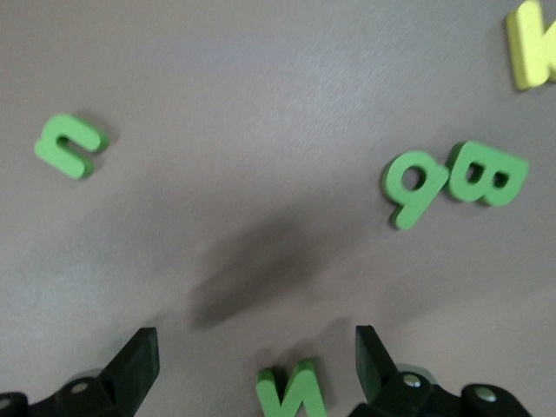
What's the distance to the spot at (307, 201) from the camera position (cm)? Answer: 15.5
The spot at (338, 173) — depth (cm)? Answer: 15.3
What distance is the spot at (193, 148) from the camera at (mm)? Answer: 153
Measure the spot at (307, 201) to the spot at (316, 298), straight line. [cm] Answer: 4.7
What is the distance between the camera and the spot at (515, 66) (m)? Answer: 0.143
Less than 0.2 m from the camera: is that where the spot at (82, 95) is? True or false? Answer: true
